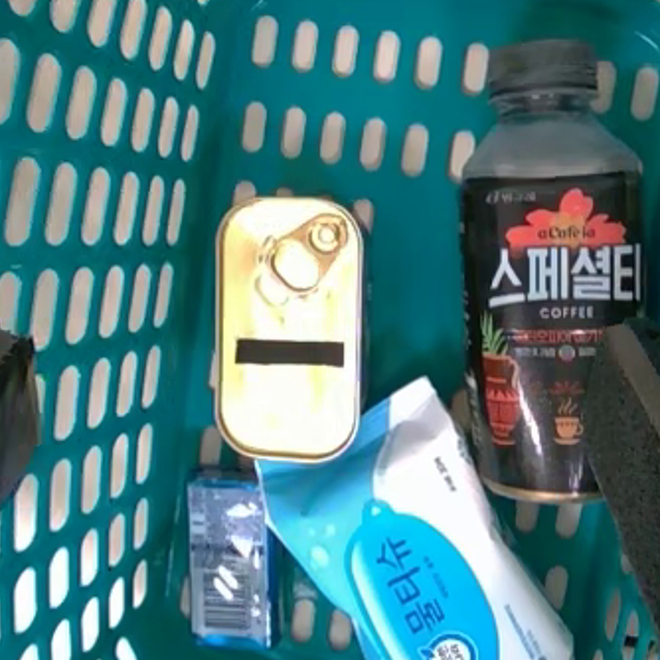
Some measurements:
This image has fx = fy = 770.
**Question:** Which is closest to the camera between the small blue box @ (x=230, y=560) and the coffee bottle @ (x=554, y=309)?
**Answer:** the coffee bottle

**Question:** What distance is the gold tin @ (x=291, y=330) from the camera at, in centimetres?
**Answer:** 29.3 cm

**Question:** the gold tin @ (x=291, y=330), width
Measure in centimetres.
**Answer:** 5.6 cm

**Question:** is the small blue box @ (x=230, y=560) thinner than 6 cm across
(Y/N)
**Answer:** Y

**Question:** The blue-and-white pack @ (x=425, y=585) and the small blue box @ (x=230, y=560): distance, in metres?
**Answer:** 0.090 m

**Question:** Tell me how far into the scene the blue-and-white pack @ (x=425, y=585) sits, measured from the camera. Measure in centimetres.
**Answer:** 28.8 cm

